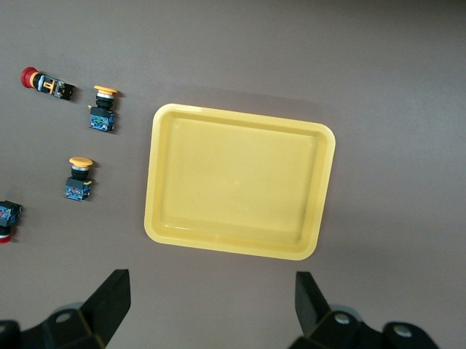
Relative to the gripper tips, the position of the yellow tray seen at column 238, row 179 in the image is higher.
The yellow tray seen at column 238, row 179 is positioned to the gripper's right.
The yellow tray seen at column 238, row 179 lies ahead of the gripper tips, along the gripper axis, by 39 cm.
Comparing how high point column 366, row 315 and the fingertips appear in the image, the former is lower.
